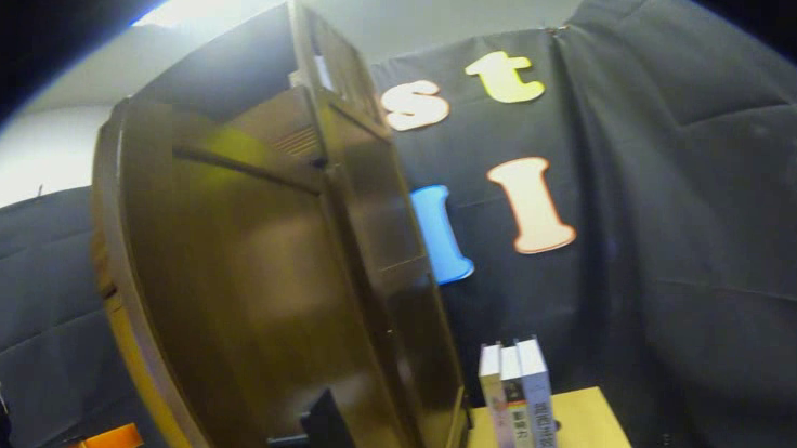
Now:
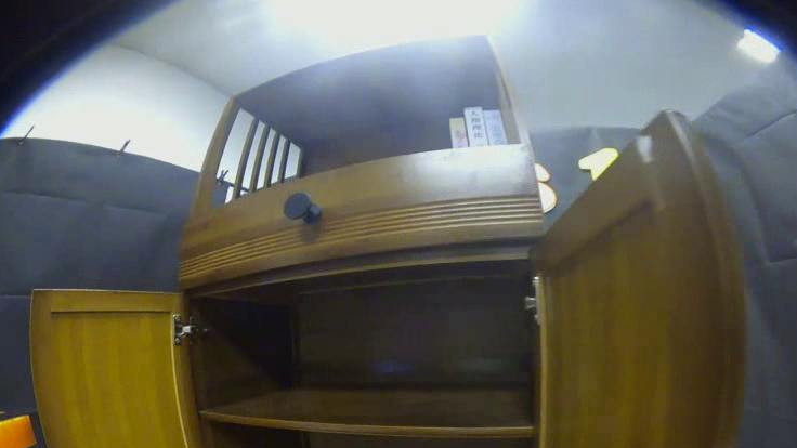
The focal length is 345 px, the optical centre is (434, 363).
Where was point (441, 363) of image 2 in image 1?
hidden
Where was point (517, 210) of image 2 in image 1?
[306, 148]
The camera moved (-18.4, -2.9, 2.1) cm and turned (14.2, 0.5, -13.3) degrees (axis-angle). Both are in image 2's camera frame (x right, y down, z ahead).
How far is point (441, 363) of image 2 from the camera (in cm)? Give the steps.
Match in image 1: hidden, so can't triangulate
Depth ≈ 68.7 cm
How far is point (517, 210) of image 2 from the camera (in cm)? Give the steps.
Match in image 1: (306, 148)
Lens distortion: too large to triangulate
Depth ≈ 34.9 cm
